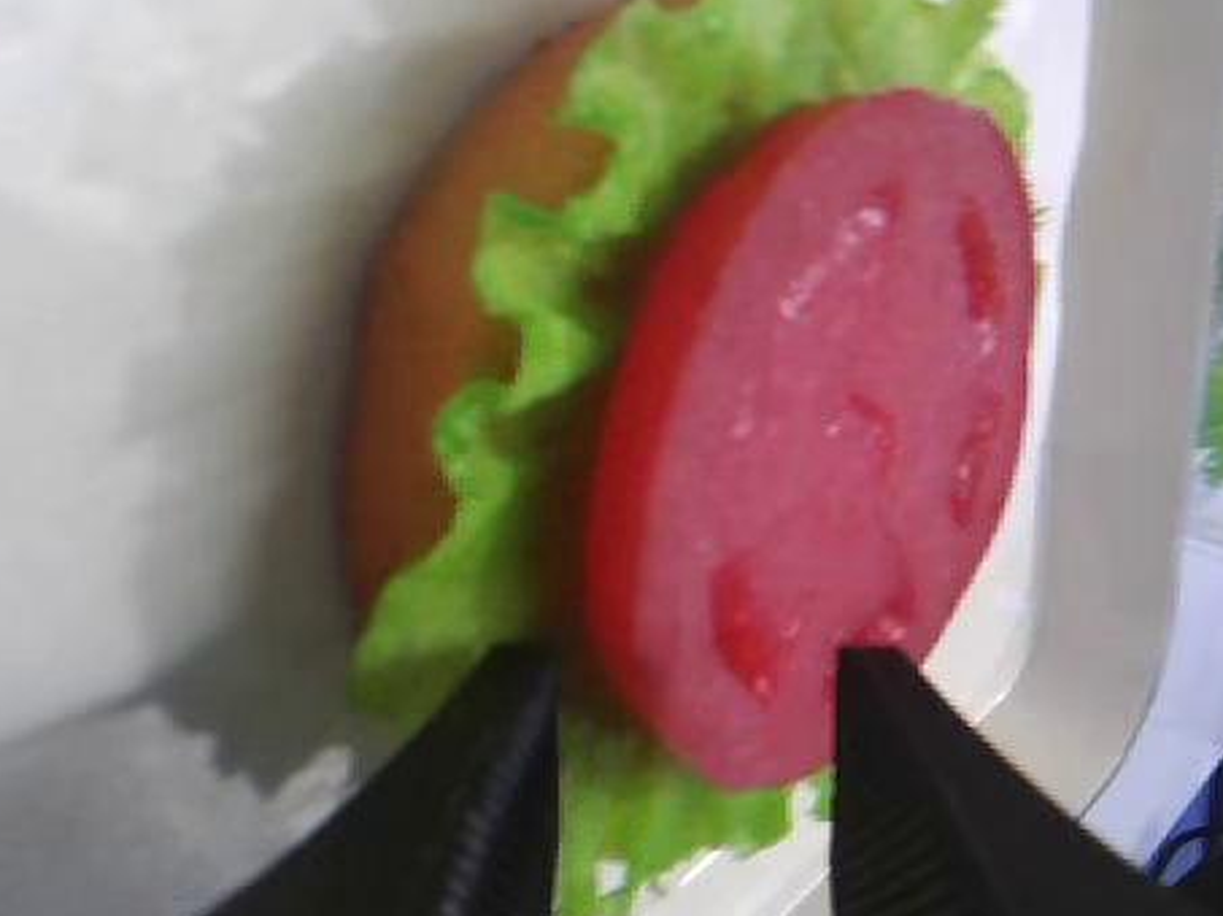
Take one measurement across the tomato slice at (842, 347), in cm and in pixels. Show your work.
Physical span ≈ 7.3 cm
Edge pixels: (699, 768), (928, 98)
Apparent span = √((928 - 699)² + (768 - 98)²) = 708 px
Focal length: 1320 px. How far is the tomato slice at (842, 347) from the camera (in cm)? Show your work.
Distance from the camera = focal length · physical span / apparent span = 1320 · 7.3 / 708 = 13.6 cm
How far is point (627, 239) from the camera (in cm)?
11.6
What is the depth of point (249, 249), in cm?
11.6
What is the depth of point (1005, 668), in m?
0.280
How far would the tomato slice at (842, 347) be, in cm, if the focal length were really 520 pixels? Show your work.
Distance from the camera = focal length · physical span / apparent span = 520 · 7.3 / 708 = 5.4 cm
